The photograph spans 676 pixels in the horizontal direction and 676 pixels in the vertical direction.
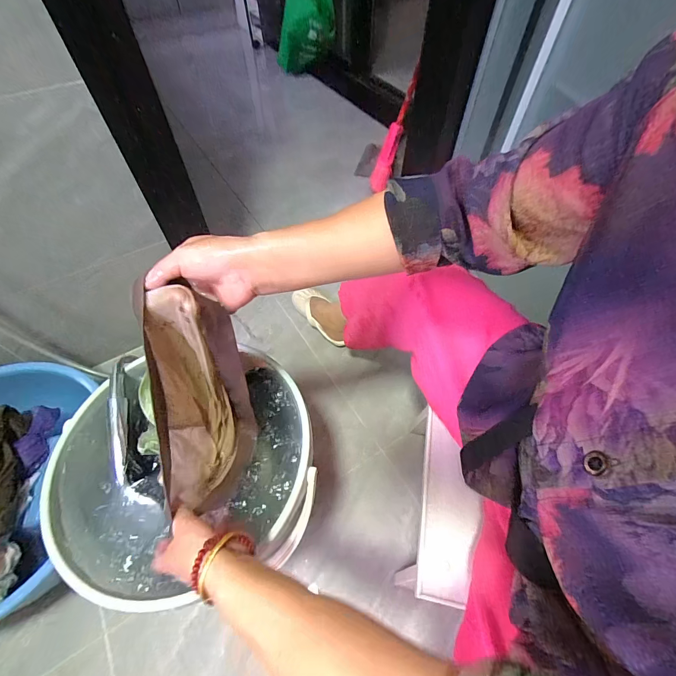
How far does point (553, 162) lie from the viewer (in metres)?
0.234

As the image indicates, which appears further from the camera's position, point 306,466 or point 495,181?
point 306,466

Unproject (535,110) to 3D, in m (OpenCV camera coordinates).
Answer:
(0.405, -0.466, 0.703)

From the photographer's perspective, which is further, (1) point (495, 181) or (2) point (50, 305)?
(2) point (50, 305)

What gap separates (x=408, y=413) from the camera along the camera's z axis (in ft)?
2.753

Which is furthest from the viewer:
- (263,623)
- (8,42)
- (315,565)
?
(315,565)

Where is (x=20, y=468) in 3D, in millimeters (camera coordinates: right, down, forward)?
(-574, 236, 620)

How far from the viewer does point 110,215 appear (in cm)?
66.7

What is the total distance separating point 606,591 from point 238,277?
0.323 meters

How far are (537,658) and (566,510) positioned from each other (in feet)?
0.663

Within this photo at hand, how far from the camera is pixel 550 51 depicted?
620mm

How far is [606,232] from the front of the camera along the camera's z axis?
7.58 inches

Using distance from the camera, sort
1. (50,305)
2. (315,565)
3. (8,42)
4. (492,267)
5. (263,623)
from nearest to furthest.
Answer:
1. (263,623)
2. (492,267)
3. (8,42)
4. (315,565)
5. (50,305)

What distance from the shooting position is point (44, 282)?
27.89 inches

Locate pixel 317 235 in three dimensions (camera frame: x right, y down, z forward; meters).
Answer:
(-0.018, -0.094, 0.314)

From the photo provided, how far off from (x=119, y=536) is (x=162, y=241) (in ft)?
1.930

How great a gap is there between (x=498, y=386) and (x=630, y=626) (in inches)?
11.90

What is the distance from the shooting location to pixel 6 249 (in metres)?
0.629

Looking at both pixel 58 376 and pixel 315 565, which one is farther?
pixel 58 376

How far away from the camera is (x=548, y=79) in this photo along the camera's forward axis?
25.88 inches

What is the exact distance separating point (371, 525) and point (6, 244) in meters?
0.881

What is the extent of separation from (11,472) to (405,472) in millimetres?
747

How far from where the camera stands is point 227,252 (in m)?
0.305
